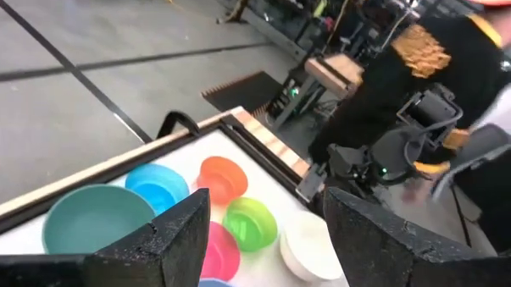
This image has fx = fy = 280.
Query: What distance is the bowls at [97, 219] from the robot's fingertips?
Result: approx 0.41 m
